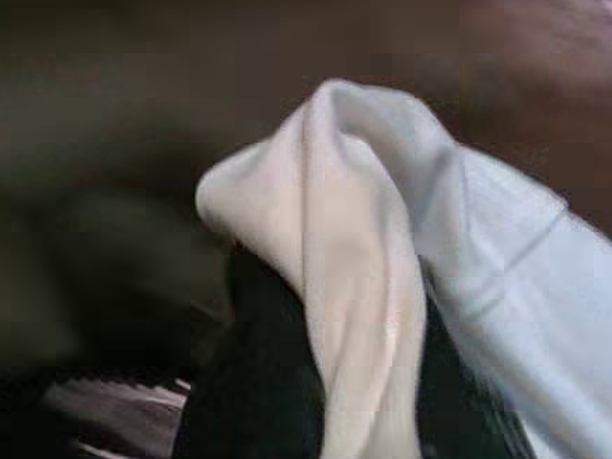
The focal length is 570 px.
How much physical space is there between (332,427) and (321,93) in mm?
52

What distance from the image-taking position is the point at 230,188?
8.9 centimetres

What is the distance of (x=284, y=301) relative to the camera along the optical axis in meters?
0.068

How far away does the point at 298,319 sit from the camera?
6.6cm

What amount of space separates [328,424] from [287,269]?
2.0cm

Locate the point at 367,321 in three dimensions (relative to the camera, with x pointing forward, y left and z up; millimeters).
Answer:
(61, -6, -10)

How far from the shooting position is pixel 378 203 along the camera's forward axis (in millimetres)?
69

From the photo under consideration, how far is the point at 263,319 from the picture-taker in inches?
2.56

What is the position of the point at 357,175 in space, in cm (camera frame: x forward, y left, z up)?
(7.2, -0.6, 0.7)

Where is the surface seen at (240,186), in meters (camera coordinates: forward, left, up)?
(0.087, 0.010, 0.007)

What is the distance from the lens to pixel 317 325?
0.208 feet

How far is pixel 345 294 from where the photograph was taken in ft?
0.207

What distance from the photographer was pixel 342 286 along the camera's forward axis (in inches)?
2.50

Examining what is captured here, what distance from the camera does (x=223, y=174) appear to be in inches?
3.70
